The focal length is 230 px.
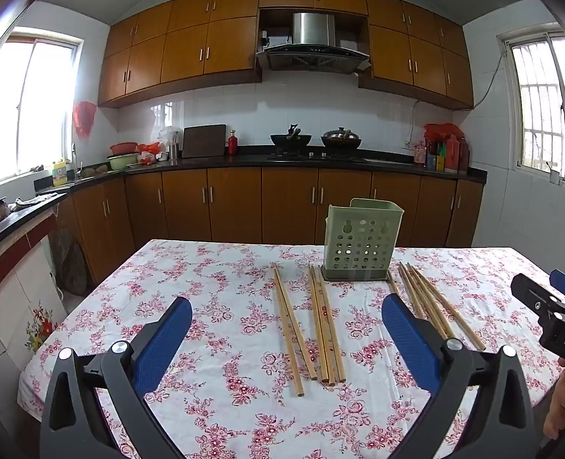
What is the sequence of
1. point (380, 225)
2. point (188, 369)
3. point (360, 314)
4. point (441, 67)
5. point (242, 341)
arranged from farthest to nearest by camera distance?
point (441, 67) > point (380, 225) > point (360, 314) > point (242, 341) > point (188, 369)

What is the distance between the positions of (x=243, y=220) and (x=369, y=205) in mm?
1243

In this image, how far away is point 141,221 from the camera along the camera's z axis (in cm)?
159.1

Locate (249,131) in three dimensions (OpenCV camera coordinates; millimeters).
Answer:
(-290, -858, 1875)

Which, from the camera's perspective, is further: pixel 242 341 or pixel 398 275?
pixel 398 275

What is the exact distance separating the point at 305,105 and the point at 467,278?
1854 mm

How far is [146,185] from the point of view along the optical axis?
4.871ft

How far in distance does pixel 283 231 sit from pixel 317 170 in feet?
1.577

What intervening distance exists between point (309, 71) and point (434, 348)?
2173 mm

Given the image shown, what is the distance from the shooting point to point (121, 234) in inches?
57.70

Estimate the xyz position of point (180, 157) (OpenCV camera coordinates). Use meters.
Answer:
(-0.945, -0.672, 1.907)

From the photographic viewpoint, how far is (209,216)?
1566mm

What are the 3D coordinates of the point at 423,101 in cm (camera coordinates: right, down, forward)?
(138.3, -126.9, 168.5)

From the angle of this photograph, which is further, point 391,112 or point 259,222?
point 391,112

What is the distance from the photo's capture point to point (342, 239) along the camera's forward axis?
37.3 centimetres

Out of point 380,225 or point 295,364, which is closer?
point 295,364

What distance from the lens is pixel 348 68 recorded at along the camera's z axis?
59.53 inches

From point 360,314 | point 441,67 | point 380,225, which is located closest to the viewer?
point 360,314

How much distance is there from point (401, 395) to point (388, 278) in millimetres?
255

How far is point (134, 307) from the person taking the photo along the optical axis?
296mm

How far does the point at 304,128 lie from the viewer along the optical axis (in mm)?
1855

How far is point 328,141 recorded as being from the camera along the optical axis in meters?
1.595

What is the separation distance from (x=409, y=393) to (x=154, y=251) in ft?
1.838
